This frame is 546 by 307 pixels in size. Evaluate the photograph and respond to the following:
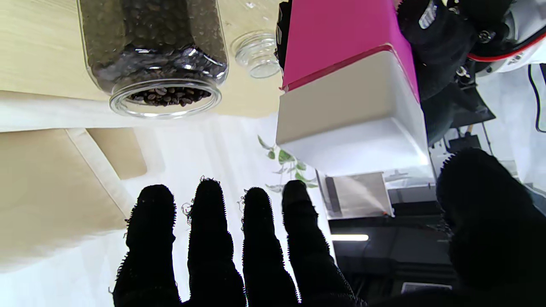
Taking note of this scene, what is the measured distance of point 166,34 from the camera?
17.1 centimetres

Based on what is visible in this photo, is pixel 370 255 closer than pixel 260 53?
No

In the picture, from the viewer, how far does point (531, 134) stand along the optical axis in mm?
1901

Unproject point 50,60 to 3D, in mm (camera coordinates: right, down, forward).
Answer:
(-315, -133, 331)

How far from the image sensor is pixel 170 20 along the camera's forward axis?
17.4 cm

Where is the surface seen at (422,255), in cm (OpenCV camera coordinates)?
(227.0, 151.3, 341.9)

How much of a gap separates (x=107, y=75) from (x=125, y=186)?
374 mm

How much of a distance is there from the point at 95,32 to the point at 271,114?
33.37 inches

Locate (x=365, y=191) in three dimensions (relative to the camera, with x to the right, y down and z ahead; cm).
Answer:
(124.4, 49.0, 300.8)

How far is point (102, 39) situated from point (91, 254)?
39.6cm

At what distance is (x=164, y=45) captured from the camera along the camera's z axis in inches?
6.70

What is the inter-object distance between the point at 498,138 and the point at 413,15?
2.854 m

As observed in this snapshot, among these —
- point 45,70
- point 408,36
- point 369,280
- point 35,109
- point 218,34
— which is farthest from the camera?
point 369,280

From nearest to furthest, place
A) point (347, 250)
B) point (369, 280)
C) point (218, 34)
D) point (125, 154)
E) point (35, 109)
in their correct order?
1. point (218, 34)
2. point (35, 109)
3. point (125, 154)
4. point (369, 280)
5. point (347, 250)

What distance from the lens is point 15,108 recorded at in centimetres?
38.1

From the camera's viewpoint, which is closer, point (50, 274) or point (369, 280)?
point (50, 274)

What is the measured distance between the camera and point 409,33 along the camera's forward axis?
13.7 cm

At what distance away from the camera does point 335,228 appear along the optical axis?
3.965m

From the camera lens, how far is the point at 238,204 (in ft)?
2.453

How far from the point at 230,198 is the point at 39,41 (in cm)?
54.7

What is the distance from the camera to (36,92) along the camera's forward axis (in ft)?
1.320

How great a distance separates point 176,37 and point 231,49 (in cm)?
25.2

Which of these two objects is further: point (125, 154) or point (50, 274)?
point (125, 154)
